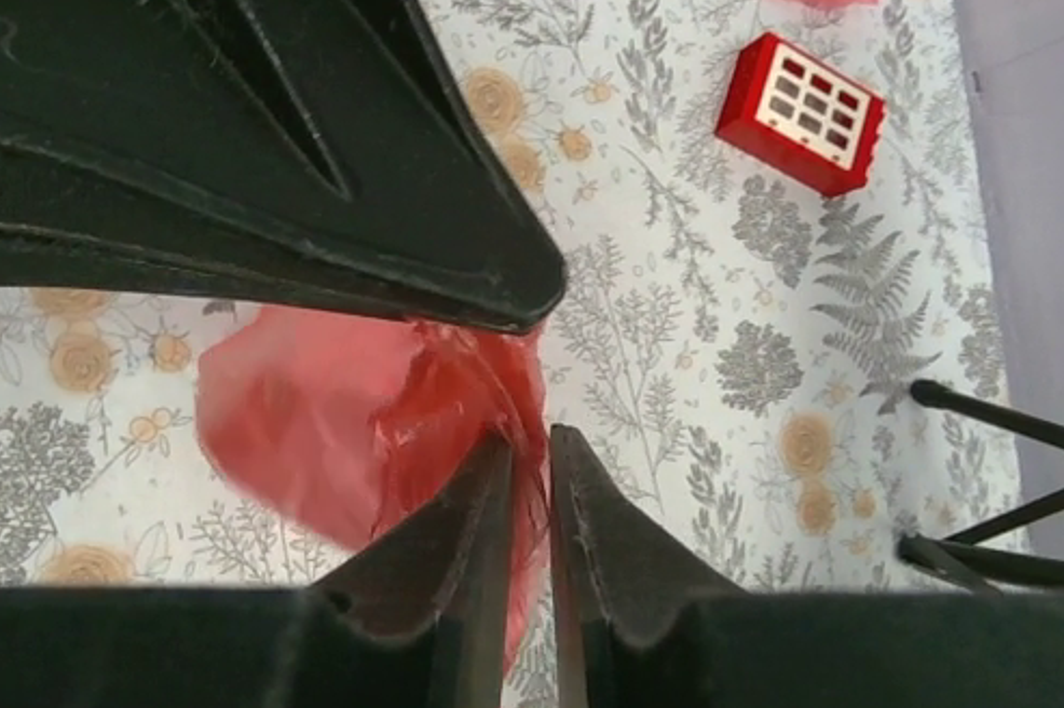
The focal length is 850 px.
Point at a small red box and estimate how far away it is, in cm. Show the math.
Pixel: (793, 111)
Endpoints: (733, 78), (873, 155)
Apparent size = sqrt((873 - 733)^2 + (155 - 78)^2) = 160 px
Physical size ≈ 10.2 cm
Distance = focal length * physical size / apparent size = 850 * 10.2 / 160 = 54.2 cm
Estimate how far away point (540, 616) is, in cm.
46.9
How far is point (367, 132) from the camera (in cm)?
11.0
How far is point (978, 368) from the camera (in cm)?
59.5
